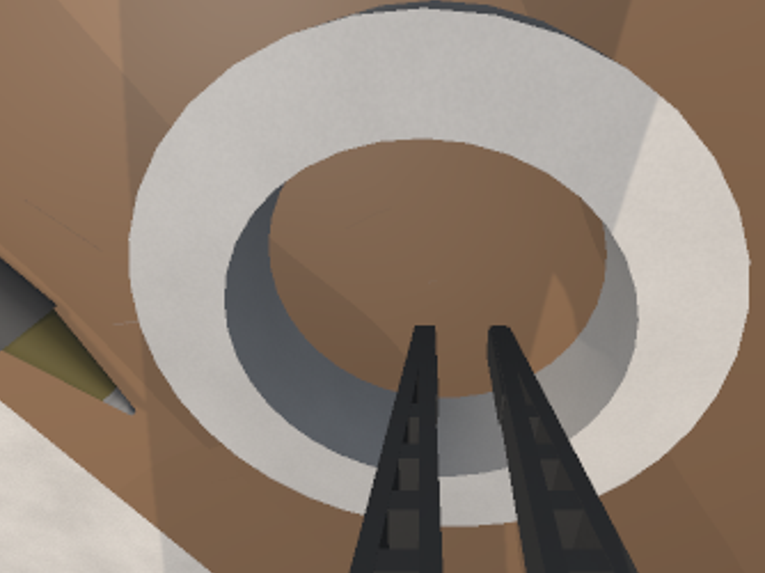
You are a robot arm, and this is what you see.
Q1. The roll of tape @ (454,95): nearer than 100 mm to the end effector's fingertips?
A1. yep

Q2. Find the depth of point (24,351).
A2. 120 mm

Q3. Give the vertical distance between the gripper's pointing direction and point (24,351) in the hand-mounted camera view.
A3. down by 8 mm

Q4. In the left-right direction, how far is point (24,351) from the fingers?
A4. left by 102 mm

